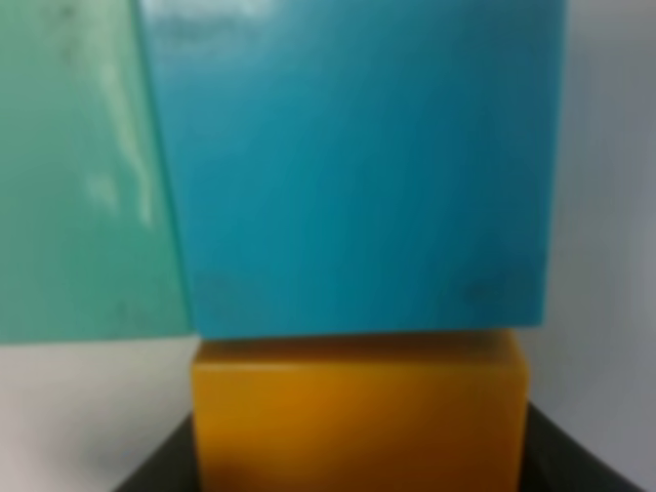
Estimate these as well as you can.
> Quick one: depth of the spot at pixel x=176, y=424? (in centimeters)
About 12.3 centimetres
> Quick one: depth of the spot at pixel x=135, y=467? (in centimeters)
About 9.9 centimetres
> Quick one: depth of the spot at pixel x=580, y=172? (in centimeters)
About 10.5 centimetres
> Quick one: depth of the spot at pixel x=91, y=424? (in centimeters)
About 12.6 centimetres
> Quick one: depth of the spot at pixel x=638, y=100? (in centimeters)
About 10.0 centimetres
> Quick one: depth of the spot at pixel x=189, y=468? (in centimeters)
About 10.0 centimetres
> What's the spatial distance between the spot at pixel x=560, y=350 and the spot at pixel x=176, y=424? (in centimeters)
About 7.5 centimetres
